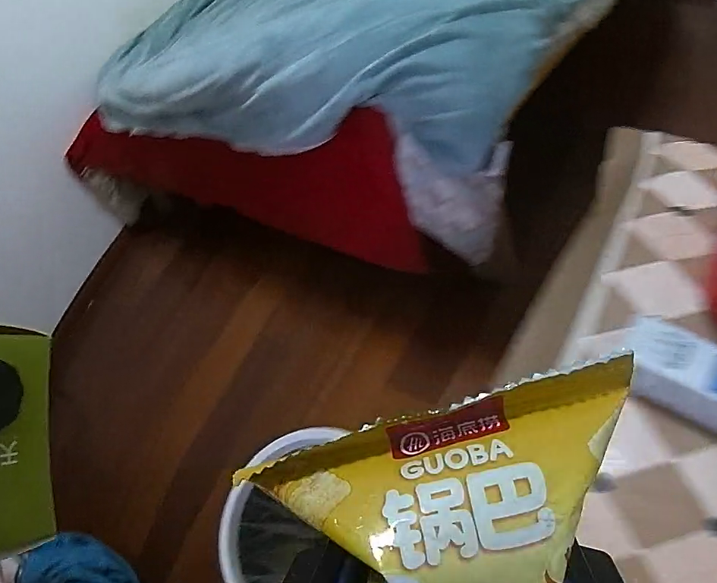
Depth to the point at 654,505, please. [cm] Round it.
20
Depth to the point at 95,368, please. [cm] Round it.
130
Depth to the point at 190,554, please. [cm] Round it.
78
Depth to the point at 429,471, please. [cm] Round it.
9
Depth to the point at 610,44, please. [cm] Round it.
131
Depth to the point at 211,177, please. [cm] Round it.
102
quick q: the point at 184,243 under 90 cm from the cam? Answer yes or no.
No
